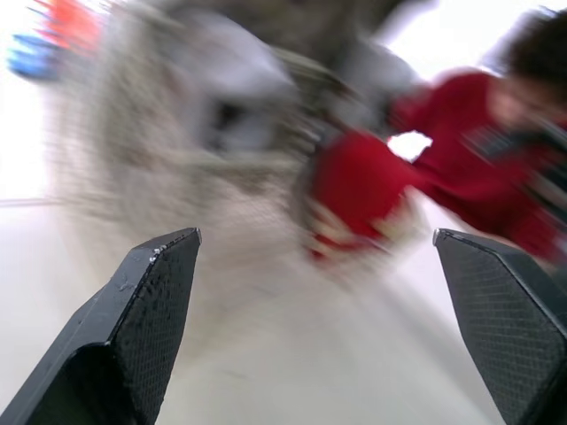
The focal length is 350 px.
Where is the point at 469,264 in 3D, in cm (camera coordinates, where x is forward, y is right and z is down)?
(8.5, 4.5, 1.3)

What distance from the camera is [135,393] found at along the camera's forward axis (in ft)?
0.203

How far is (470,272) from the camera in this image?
3.30 inches

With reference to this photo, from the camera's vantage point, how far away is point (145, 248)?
2.99 inches

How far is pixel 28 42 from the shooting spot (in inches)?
14.97

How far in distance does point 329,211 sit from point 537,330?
0.190m

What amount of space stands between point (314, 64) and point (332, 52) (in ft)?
0.077

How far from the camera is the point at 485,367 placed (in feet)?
0.252

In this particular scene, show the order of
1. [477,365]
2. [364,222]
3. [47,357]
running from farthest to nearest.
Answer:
[364,222]
[477,365]
[47,357]

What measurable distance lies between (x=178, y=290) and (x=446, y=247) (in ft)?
0.237

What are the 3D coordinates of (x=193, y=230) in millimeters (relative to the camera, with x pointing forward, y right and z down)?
(98, -26, 5)

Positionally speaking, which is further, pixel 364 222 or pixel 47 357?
pixel 364 222

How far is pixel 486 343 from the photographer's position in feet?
0.251

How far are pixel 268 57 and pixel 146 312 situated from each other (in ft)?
0.527

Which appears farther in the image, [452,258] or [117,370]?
[452,258]

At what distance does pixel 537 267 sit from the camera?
2.73 inches

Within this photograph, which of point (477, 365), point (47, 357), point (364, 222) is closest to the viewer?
point (47, 357)

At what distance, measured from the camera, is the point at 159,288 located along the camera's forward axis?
7.2 cm

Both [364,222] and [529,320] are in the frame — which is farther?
[364,222]

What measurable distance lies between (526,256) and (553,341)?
2.0cm

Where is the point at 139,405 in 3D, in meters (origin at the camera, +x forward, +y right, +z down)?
(0.063, -0.027, 0.035)

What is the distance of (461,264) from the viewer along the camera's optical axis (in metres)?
0.089
